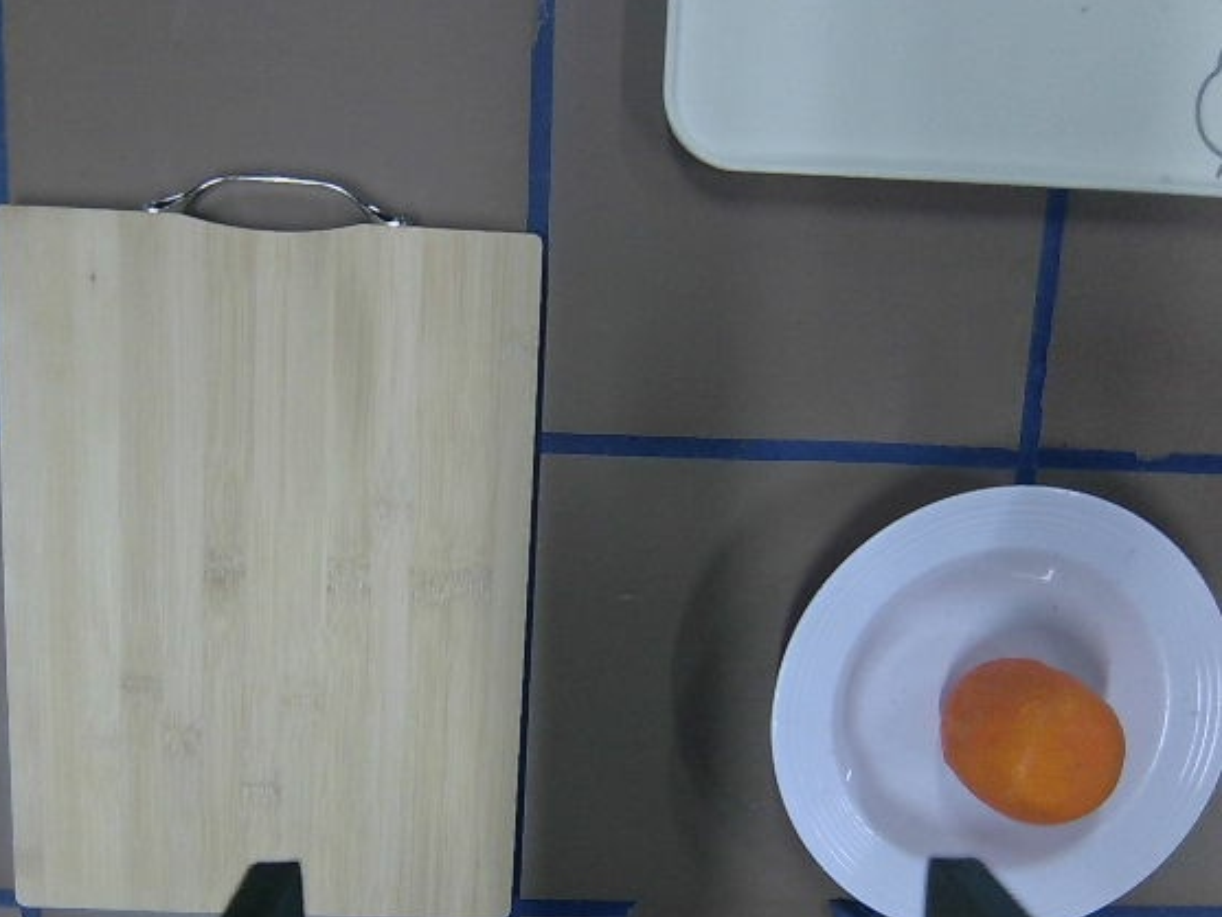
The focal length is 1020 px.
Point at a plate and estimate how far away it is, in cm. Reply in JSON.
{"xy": [1058, 578], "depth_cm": 48.3}
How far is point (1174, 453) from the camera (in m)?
0.49
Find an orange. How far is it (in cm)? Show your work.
Pixel: (1034, 742)
Edges: (991, 806), (1072, 676)
Size in the image = √((1072 - 991)² + (806 - 676)²) = 153 px
Actual size ≈ 6.9 cm
Distance from the camera = focal length × actual size / size in the image = 1020 × 6.9 / 153 = 46.0 cm
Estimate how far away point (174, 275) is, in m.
0.45
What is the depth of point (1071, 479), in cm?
49.5
